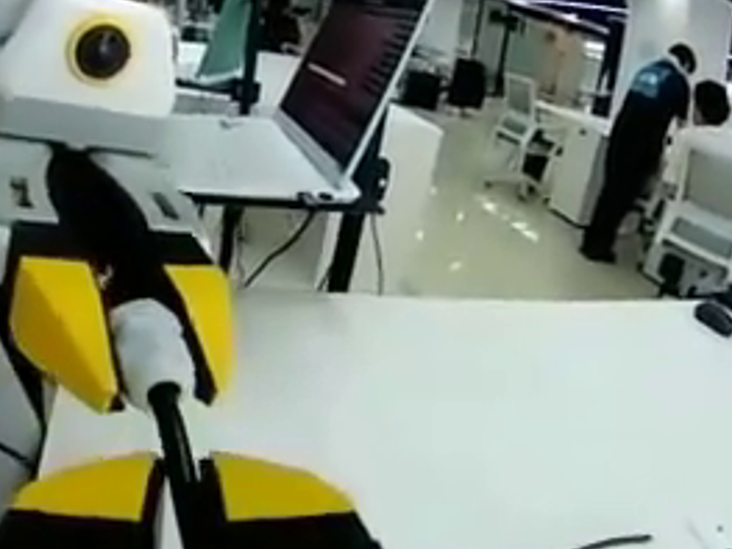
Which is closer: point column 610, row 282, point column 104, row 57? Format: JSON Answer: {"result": "point column 104, row 57"}
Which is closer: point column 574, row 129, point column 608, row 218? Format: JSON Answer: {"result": "point column 608, row 218"}
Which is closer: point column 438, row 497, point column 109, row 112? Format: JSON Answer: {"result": "point column 109, row 112"}
